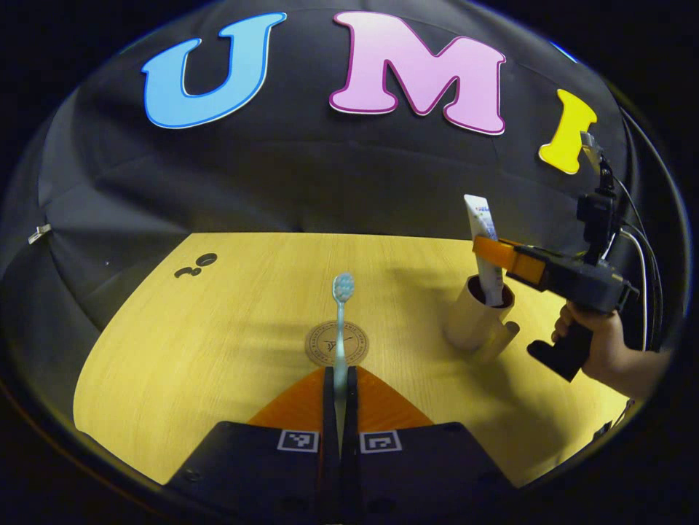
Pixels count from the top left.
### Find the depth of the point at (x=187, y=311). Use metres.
Close to 0.329 metres.

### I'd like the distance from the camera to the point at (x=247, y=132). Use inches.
Estimated at 13.9 inches.

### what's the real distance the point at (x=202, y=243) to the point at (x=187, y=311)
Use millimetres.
269 millimetres or so.

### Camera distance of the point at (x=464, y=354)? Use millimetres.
The camera is 282 millimetres from the point at (x=464, y=354).

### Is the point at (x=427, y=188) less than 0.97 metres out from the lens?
yes

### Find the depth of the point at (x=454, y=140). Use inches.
Somewhere near 15.0 inches.

